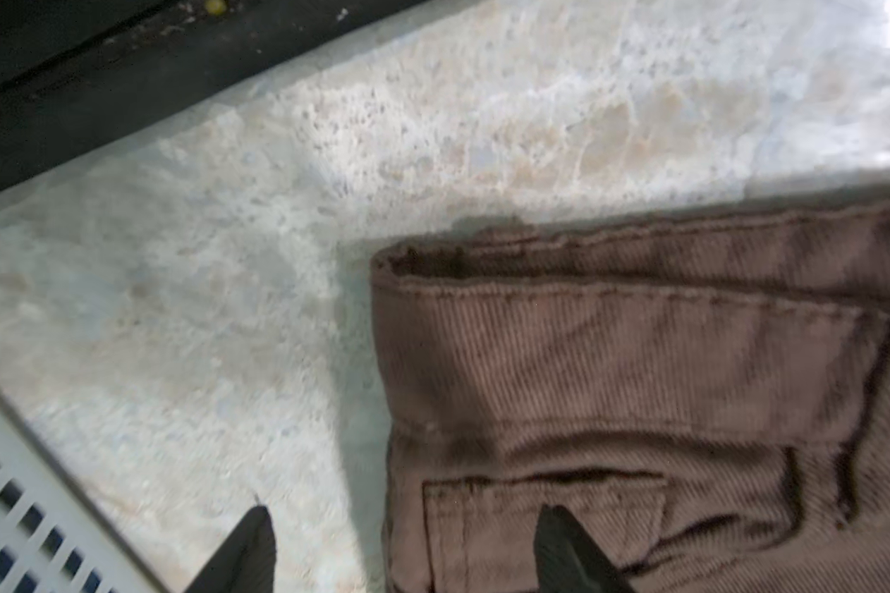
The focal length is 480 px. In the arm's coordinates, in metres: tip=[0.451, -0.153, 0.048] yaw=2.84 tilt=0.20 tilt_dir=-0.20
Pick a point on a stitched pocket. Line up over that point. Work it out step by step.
Stitched pocket: pixel (481, 515)
Spot straight below the gripper: (417, 437)
Offset right in the image ≈ 0.017 m
Offset up in the image ≈ -0.020 m
Image right, in the arm's axes = (cos(yaw), sin(yaw)) = (cos(2.84), sin(2.84)) = (-0.955, 0.297)
Image up, in the arm's axes = (-sin(yaw), cos(yaw)) = (-0.297, -0.955)
Move = offset right × image right + offset up × image up = 0.017 × (-0.955, 0.297) + (-0.020) × (-0.297, -0.955) = (-0.010, 0.024) m
Goal = tip + move = (0.451, -0.153) + (-0.010, 0.024) = (0.441, -0.129) m
Distance to move = √((-0.010)² + 0.024²) = 0.026 m
Lined up already (within 0.02 m)? 0.026 ≥ 0.02, so no
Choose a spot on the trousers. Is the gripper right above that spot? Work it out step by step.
Trousers: pixel (777, 388)
Spot straight below the gripper: (417, 437)
Offset right in the image ≈ 0.074 m
Offset up in the image ≈ 0.021 m
Image right, in the arm's axes = (cos(yaw), sin(yaw)) = (cos(2.84), sin(2.84)) = (-0.955, 0.297)
Image up, in the arm's axes = (-sin(yaw), cos(yaw)) = (-0.297, -0.955)
Move = offset right × image right + offset up × image up = 0.074 × (-0.955, 0.297) + 0.021 × (-0.297, -0.955) = (-0.077, 0.002) m
Goal = tip + move = (0.451, -0.153) + (-0.077, 0.002) = (0.374, -0.151) m
Distance to move = √((-0.077)² + 0.002²) = 0.077 m
Lined up (within 0.02 m)? 0.077 ≥ 0.02, so no
